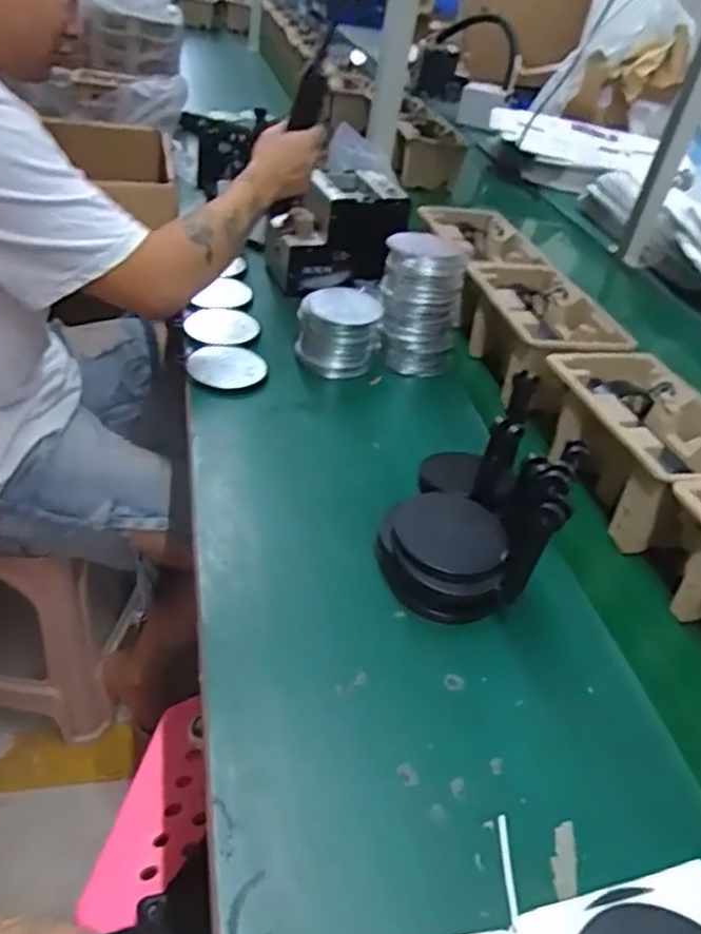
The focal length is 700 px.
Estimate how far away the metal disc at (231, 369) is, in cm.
86.5
